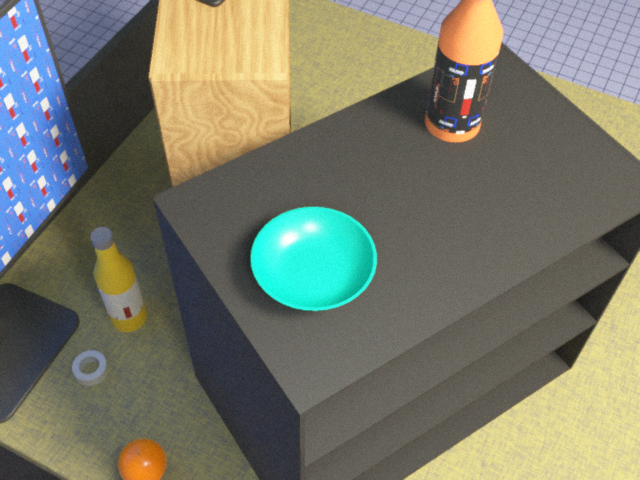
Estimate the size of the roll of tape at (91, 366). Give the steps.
Real size: about 5.1 cm
Endpoints: (74, 375), (105, 360)
Apparent size = sqrt((105 - 74)^2 + (375 - 360)^2) = 34 px
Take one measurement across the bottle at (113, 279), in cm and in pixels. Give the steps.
Real size: about 5.8 cm
Endpoints: (97, 285), (134, 273)
Apparent size = sqrt((134 - 97)^2 + (285 - 273)^2) = 39 px
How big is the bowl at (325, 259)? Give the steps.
Real size: about 13.2 cm
Endpoints: (251, 259), (376, 259)
Apparent size = 376 - 251 = 125 px
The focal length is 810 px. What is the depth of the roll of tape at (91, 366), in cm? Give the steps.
Distance from the camera = focal length * real size / apparent size = 810 * 5.1 / 34 = 121.5 cm
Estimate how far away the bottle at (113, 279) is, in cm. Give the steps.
Distance from the camera = focal length * real size / apparent size = 810 * 5.8 / 39 = 120.5 cm
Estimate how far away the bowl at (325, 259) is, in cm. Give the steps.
Distance from the camera = focal length * real size / apparent size = 810 * 13.2 / 125 = 85.5 cm
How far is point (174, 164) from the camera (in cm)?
109.4
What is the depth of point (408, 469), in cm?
121.4
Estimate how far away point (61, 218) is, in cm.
148.7
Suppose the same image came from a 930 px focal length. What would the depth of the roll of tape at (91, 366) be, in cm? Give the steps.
Distance from the camera = focal length * real size / apparent size = 930 * 5.1 / 34 = 139.5 cm
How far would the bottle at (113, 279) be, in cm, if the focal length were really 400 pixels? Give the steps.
Distance from the camera = focal length * real size / apparent size = 400 * 5.8 / 39 = 59.5 cm
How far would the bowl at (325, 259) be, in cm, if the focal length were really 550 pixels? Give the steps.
Distance from the camera = focal length * real size / apparent size = 550 * 13.2 / 125 = 58.1 cm
